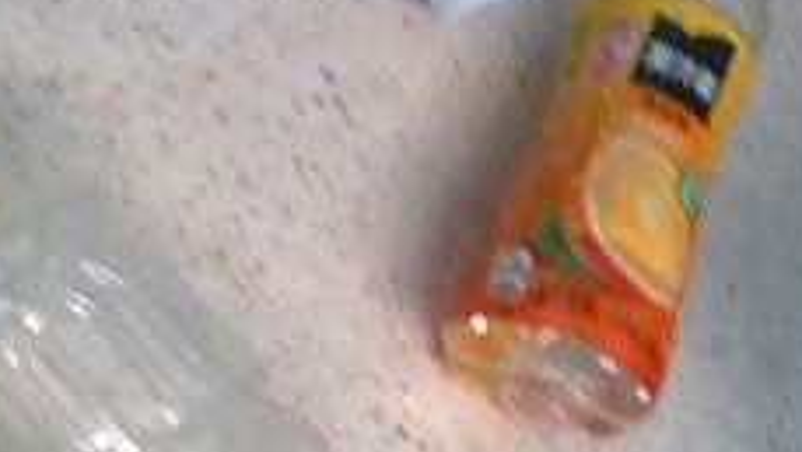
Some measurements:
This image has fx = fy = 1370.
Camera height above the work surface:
33.6 cm
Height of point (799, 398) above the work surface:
0.0 cm
